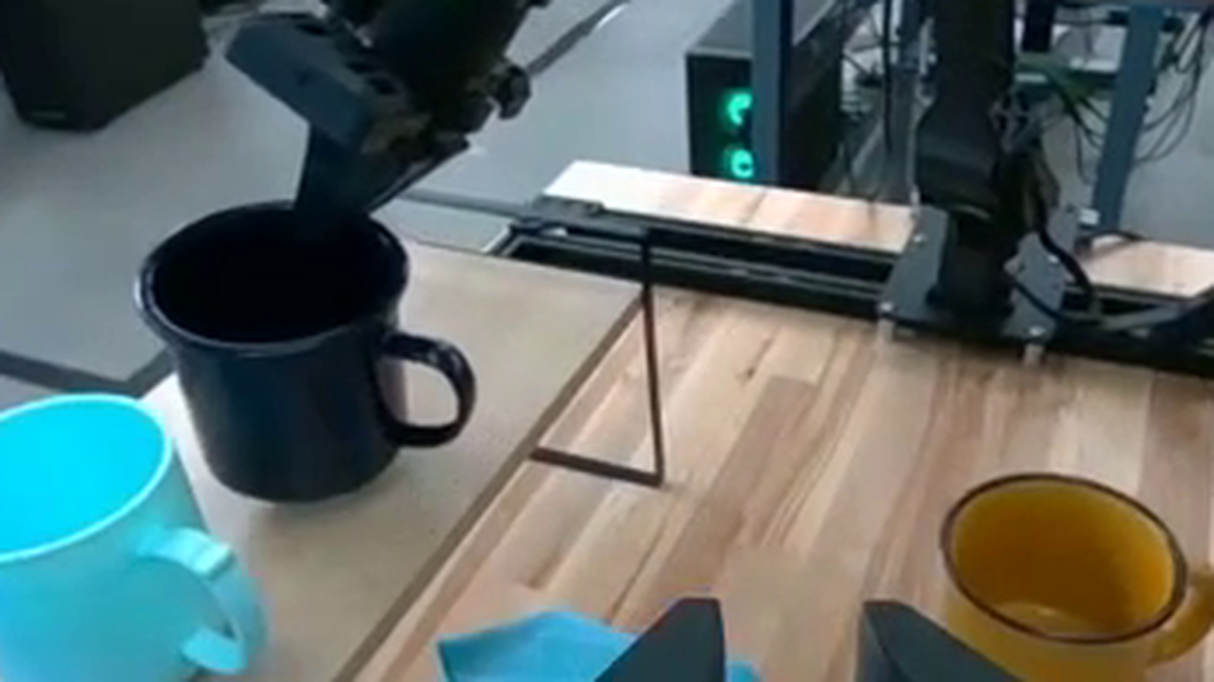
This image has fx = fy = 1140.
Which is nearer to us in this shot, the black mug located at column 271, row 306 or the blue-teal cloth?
black mug
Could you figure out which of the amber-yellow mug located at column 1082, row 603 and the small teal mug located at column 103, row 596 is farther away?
amber-yellow mug
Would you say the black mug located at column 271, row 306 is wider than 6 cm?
Yes
